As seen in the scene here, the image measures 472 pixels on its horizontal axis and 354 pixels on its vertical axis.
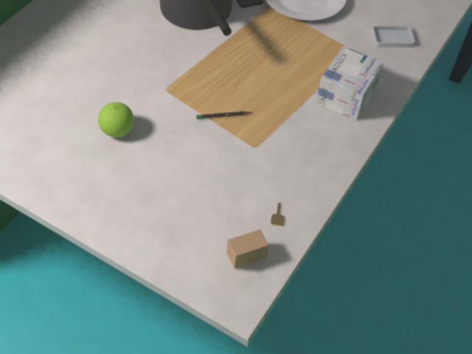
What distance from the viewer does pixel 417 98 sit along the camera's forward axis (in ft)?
9.349

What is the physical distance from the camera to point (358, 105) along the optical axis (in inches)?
68.71

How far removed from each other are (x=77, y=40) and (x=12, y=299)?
0.834 metres

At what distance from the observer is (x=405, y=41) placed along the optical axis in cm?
196.5

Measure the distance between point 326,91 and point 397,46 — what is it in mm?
312

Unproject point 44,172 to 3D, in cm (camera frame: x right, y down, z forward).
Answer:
(-42.2, -0.9, 163.4)

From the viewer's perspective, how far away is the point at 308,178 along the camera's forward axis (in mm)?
1669

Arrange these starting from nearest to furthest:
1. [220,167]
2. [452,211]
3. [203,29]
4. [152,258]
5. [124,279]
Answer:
1. [152,258]
2. [220,167]
3. [203,29]
4. [124,279]
5. [452,211]

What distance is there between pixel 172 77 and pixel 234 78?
15.4 centimetres

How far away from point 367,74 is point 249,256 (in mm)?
560

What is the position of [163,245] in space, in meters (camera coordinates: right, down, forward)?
(-0.150, 0.143, 1.537)

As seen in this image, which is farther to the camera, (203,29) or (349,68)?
(203,29)

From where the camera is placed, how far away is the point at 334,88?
1745mm

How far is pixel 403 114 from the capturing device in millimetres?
2793

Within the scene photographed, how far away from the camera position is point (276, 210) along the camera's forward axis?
5.268 feet

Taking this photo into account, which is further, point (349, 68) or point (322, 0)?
point (322, 0)

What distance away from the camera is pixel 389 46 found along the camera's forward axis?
1.948 metres
